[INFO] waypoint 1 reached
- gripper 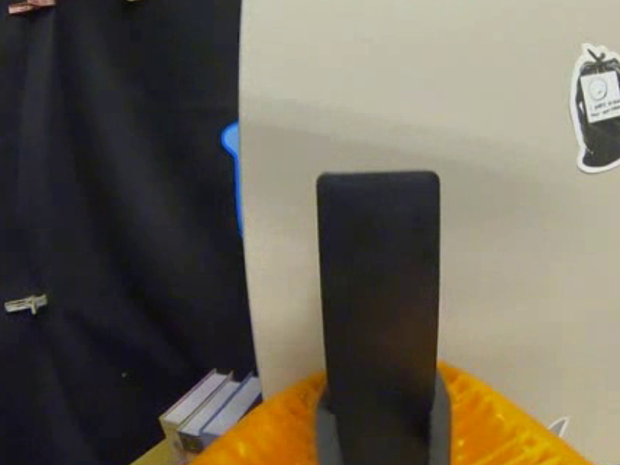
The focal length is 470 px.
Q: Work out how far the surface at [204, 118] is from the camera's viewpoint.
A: 78.3 centimeters
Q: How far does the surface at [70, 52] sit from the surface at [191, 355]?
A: 71.3 centimeters
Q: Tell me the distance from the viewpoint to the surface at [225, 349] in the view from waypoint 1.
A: 87.7 centimeters
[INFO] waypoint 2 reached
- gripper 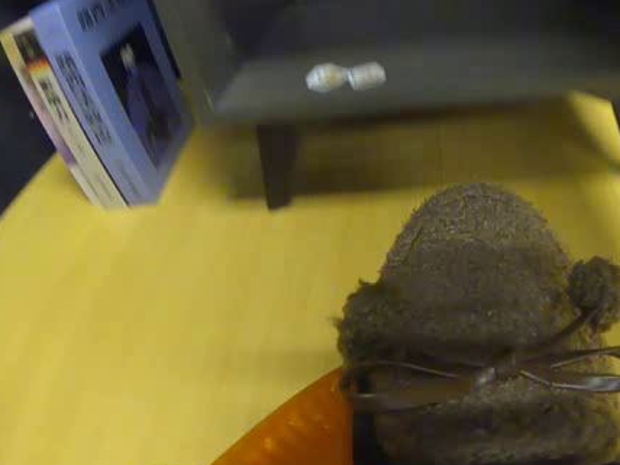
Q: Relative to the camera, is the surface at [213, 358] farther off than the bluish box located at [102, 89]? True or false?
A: False
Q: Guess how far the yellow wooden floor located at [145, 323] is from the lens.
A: 35.3 centimeters
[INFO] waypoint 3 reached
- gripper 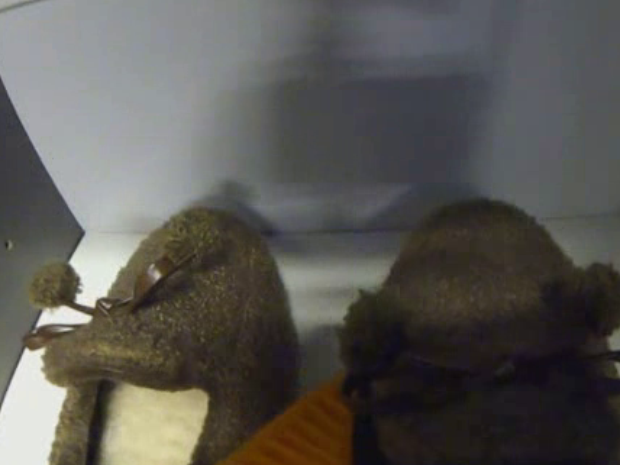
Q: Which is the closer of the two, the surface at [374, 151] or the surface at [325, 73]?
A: The surface at [325, 73]
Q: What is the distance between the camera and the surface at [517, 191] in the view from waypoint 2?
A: 34.5 centimeters
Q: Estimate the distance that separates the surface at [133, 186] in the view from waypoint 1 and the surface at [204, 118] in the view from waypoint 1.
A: 19.9 centimeters
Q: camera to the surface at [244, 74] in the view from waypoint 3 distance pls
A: 16.8 centimeters
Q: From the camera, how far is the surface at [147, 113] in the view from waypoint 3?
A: 19.0 centimeters
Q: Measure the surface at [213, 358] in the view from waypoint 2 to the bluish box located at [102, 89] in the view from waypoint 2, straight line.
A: 28.5 centimeters
